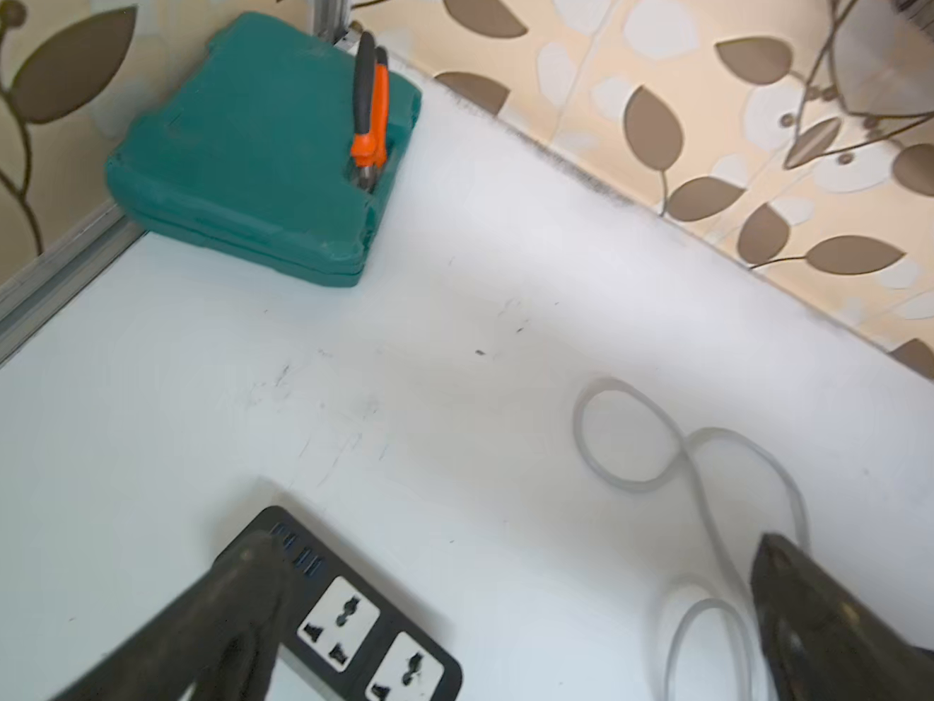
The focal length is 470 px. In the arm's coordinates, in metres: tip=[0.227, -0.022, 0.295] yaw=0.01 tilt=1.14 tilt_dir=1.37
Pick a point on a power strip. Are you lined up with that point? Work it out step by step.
Power strip: pixel (372, 655)
Going straight down, the gripper lands at: (337, 622)
Gap right in the picture ≈ 0.024 m
Gap up in the picture ≈ -0.015 m
Picture right, in the arm's axes = (cos(yaw), sin(yaw)) = (cos(0.01), sin(0.01)) = (1.000, 0.010)
Picture up, in the arm's axes = (-sin(yaw), cos(yaw)) = (-0.010, 1.000)
Move = gap right × picture right + gap up × picture up = 0.024 × (1.000, 0.010) + (-0.015) × (-0.010, 1.000) = (0.024, -0.015) m
Target = tip + move = (0.227, -0.022) + (0.024, -0.015) = (0.251, -0.037) m
Length of the move = √(0.024² + (-0.015)²) = 0.028 m
Lined up (within 0.02 m)? 0.028 ≥ 0.02, so no
